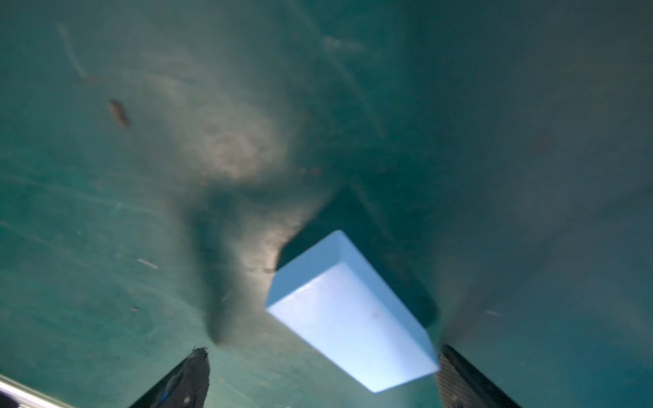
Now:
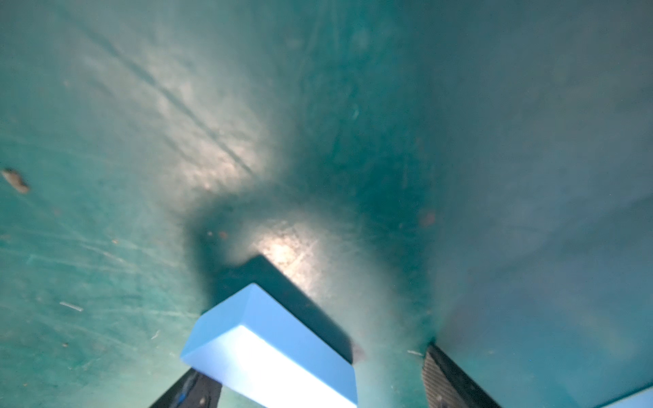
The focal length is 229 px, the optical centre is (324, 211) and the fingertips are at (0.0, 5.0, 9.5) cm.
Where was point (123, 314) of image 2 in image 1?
[197, 272]
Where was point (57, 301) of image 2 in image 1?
[135, 258]
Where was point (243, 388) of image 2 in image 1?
[322, 344]
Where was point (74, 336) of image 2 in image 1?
[145, 299]
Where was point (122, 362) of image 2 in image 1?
[188, 329]
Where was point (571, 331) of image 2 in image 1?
out of view
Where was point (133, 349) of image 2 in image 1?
[201, 313]
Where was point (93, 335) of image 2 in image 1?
[164, 297]
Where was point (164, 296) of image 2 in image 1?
[238, 250]
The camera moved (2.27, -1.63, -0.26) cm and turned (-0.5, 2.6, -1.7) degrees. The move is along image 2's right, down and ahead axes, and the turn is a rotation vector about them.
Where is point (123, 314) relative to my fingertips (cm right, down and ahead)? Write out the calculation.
Same point in image 1: (197, 272)
Lens distortion: small
Without the rotation = (197, 272) rotated by (0.5, -2.6, 1.7) degrees = (182, 267)
Disparity in x = 182 − 123 = 59 px
Pixels from centre = 182 − 324 = -142 px
Depth = (focal length × move right − pixels from centre × move ahead) ÷ disparity = (229 × 2.27 − (-142) × (-0.26)) ÷ 59 = (519.83 − 36.92) ÷ 59 = 482.91 ÷ 59 = 8.2 cm
Right of the camera ≈ -7.2 cm
Down from the camera ≈ 3.5 cm
From the fingertips = (right, down, depth) − fingertips = (-7.2, 3.5, 8.2) − (0.0, 5.0, 9.5) = (-7.2, -1.5, -1.3) cm
Would closing now pinch that exact spot? no
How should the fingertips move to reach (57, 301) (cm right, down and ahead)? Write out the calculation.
Same point in image 1: (135, 258)
Lens distortion: small
Without the rotation = (135, 258) rotated by (0.5, -2.6, 1.7) degrees = (116, 252)
Disparity in x = 116 − 57 = 59 px
Pixels from centre = 116 − 324 = -208 px
Depth = (focal length × move right − pixels from centre × move ahead) ÷ disparity = (229 × 2.27 − (-208) × (-0.26)) ÷ 59 = (519.83 − 54.08) ÷ 59 = 465.75 ÷ 59 = 7.9 cm
Right of the camera ≈ -9.3 cm
Down from the camera ≈ 2.9 cm
From the fingertips = (right, down, depth) − fingertips = (-9.3, 2.9, 7.9) − (0.0, 5.0, 9.5) = (-9.3, -2.1, -1.6) cm
Would closing now pinch that exact spot? no
